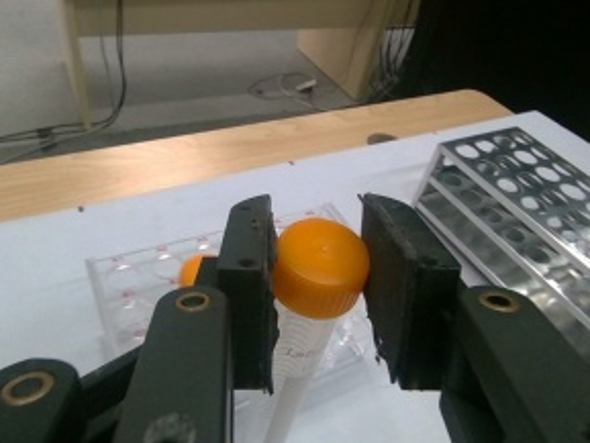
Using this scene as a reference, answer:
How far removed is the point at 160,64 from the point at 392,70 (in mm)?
1043

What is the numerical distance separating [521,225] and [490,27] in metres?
1.185

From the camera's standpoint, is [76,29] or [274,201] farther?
[76,29]

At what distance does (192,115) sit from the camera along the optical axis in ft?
5.673

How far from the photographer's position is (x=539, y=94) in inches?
47.67

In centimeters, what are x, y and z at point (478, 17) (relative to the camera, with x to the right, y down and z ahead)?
(54.2, -60.4, 134.3)

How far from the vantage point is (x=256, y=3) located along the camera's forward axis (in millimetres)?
1515

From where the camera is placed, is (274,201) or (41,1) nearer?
(274,201)

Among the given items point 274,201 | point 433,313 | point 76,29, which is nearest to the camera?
point 433,313

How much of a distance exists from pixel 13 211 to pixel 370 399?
0.321 m

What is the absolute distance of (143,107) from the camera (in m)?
1.721

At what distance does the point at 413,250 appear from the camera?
8.1 centimetres

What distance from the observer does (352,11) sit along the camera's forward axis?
171.4 cm

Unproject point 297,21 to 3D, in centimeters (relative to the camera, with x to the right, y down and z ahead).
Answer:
(0.6, -73.6, 163.9)

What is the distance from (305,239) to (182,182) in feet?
1.142

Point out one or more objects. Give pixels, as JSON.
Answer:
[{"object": "tube", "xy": [295, 364]}]

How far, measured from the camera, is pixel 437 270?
7.6 centimetres

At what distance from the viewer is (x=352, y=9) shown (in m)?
1.709
